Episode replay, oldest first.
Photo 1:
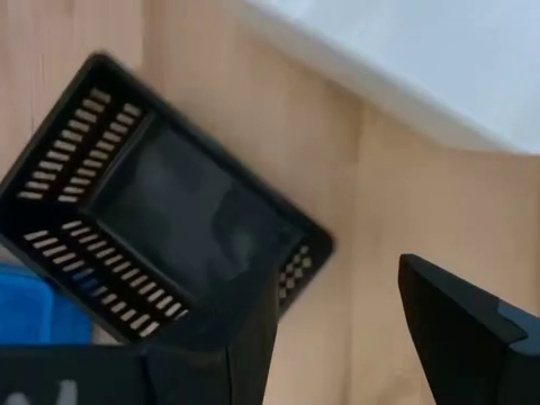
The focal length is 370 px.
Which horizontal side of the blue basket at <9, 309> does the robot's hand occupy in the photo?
Right.

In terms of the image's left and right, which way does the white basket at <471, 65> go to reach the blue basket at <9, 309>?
Left.

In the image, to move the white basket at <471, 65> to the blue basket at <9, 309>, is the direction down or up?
Down.

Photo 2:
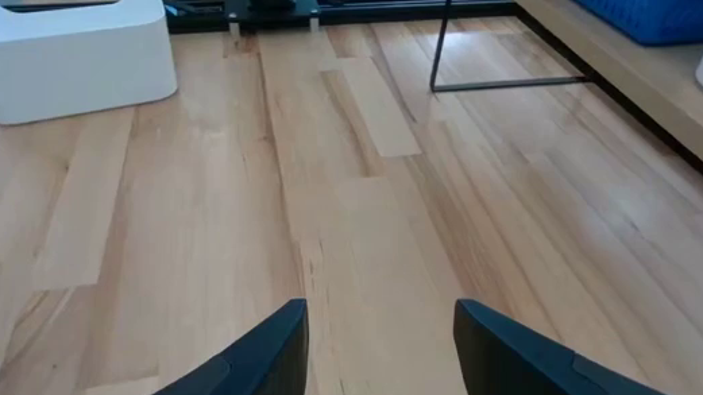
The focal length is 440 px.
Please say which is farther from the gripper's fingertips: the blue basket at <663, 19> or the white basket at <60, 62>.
The white basket.

